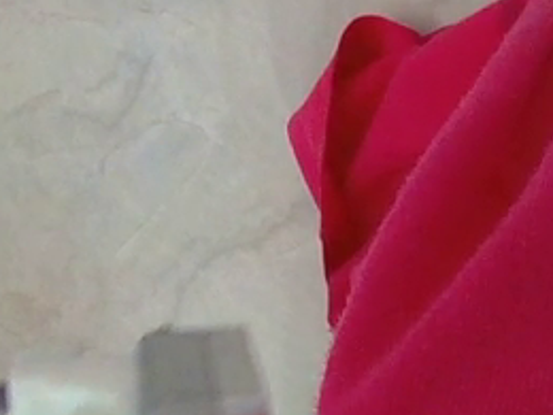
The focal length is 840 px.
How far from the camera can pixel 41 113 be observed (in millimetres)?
558

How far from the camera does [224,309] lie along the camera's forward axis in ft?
1.502

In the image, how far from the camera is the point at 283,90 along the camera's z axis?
1.313ft

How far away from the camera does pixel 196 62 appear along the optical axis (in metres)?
0.441

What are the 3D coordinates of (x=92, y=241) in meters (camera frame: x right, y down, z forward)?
(-0.116, 0.021, 0.539)

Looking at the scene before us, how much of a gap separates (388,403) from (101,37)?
44.7cm

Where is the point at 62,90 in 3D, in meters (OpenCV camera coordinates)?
(-0.134, -0.074, 0.535)

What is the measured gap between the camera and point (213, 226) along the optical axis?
1.485 feet

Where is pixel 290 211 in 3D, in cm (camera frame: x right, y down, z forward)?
(0.7, 0.2, 41.1)

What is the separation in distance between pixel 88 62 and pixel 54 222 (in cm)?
11.9

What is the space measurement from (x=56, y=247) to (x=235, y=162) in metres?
0.194

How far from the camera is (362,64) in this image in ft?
1.145

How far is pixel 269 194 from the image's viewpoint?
419 mm

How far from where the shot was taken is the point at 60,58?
1.741 feet

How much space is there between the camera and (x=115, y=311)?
534 millimetres
